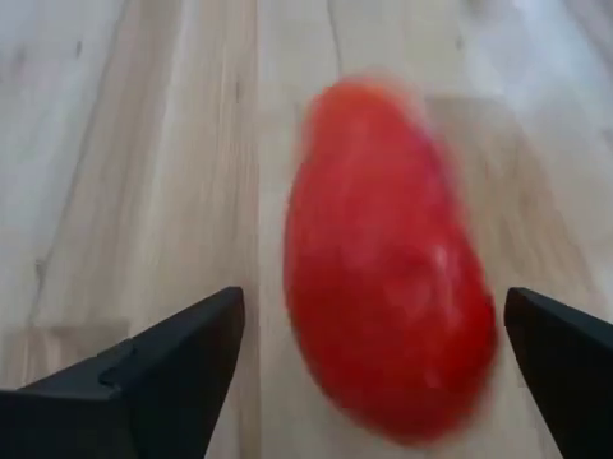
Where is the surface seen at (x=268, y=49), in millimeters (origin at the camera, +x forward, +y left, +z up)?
(235, 21, 101)

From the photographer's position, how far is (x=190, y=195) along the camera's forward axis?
17.6 centimetres

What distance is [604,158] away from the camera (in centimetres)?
19.4

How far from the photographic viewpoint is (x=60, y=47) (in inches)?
9.01

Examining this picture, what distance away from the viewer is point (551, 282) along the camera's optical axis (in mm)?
155

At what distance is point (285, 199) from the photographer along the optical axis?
0.176 metres

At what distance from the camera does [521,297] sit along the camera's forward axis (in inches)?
3.74

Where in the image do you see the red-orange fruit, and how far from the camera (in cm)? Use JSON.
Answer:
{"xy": [387, 255], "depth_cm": 10.6}

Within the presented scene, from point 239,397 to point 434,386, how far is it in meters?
0.064

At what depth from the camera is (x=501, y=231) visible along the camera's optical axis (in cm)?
16.8

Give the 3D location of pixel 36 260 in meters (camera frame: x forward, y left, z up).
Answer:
(0.159, 0.098, -0.011)

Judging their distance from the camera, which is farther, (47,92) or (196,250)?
(47,92)

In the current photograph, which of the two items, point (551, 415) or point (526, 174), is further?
point (526, 174)

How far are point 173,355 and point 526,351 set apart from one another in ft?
0.251

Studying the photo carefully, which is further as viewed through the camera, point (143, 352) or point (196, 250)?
point (196, 250)

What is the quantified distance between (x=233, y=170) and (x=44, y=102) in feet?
0.326

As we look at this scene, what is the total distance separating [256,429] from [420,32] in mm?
236

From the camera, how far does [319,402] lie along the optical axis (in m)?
0.131
